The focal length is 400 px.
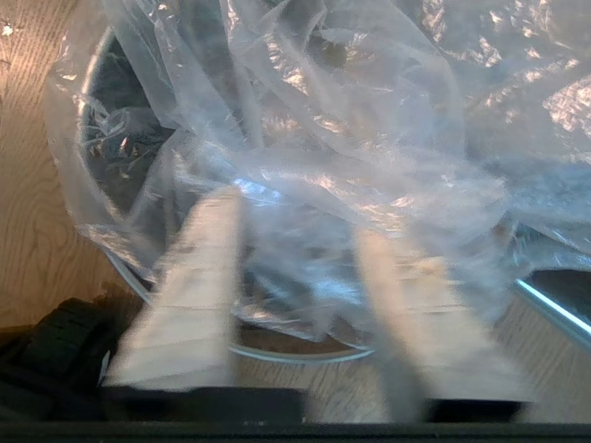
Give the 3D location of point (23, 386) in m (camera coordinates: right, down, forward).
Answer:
(-0.248, 0.151, 0.341)

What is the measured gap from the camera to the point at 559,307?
0.350m

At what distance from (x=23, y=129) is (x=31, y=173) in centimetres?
5.4

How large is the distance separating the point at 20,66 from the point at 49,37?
52mm

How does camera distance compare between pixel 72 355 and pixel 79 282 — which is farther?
pixel 79 282

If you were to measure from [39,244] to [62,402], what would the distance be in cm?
23.9

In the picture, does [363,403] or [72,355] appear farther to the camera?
[363,403]

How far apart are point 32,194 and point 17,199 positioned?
22 mm

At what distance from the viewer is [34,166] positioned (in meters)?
0.472

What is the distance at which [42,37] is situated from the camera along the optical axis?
43.5 cm

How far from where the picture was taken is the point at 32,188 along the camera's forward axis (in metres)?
0.479

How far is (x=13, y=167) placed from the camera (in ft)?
1.551

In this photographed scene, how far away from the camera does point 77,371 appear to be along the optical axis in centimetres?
39.2

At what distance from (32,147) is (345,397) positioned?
1.712ft

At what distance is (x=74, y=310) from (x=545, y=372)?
597 mm

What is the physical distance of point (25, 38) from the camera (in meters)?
0.435

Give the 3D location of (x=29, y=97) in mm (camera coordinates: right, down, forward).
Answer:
(-319, -149, 451)

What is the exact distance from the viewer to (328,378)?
0.550 meters

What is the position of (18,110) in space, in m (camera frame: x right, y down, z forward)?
(-0.336, -0.135, 0.455)

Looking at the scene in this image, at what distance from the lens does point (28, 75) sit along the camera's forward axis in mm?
445
